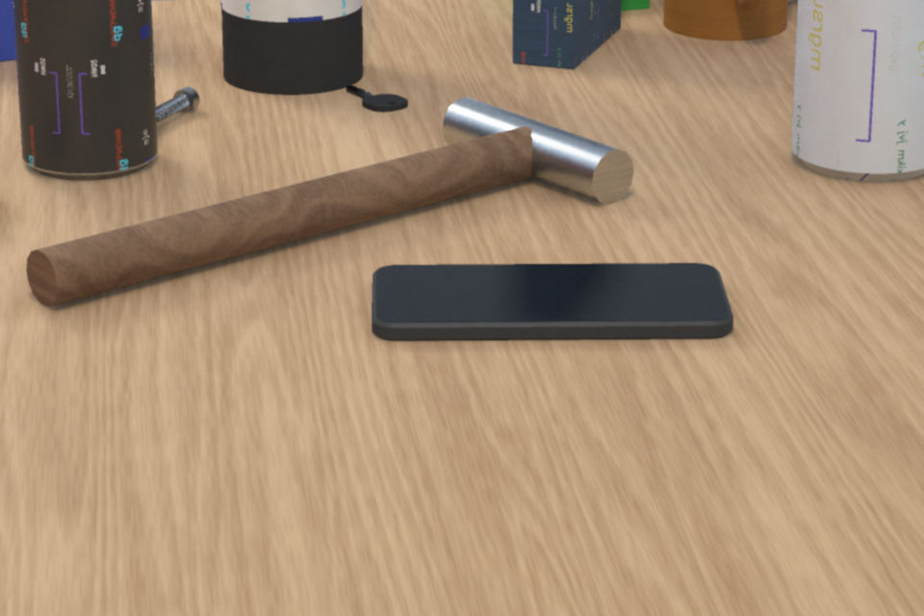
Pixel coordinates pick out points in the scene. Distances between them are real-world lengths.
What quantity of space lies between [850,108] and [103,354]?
40.0cm

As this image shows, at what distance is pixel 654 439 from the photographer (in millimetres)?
1049

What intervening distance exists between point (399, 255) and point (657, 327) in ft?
0.491

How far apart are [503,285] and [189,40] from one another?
450 mm

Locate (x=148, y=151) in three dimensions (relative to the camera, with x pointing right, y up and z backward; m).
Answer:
(-0.153, 0.076, -1.348)

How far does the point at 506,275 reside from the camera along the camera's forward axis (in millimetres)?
1191

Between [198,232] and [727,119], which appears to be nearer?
[198,232]

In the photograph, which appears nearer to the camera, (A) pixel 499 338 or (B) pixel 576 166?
(A) pixel 499 338

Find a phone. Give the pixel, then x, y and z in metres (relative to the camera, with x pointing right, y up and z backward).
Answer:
(550, 302), at (0.037, 0.002, -1.161)

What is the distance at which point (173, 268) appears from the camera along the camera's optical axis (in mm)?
1205

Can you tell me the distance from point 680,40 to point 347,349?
500 millimetres

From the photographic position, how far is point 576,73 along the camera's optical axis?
151.0 cm

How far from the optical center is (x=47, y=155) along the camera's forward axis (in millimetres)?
1333

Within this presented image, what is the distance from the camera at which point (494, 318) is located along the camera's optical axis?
1145mm

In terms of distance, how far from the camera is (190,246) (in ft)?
3.953

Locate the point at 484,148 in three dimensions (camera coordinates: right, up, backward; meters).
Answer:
(0.011, 0.075, -1.309)

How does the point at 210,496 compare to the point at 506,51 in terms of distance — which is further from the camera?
the point at 506,51

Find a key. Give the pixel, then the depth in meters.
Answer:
[378, 100], 1.452 meters

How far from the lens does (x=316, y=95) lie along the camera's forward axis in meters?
1.470
